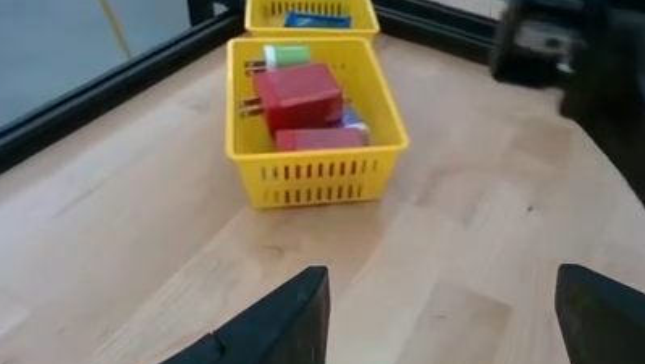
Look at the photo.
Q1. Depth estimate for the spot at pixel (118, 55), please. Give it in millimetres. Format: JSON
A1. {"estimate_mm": 2211}

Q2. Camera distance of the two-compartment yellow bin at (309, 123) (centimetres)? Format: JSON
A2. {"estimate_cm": 37.5}

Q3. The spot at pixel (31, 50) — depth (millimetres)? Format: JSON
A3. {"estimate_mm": 2231}

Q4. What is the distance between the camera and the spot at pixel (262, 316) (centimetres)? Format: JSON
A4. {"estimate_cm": 8.3}

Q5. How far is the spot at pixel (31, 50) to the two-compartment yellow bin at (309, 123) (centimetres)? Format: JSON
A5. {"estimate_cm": 222.2}

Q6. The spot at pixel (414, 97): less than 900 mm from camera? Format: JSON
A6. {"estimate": true}

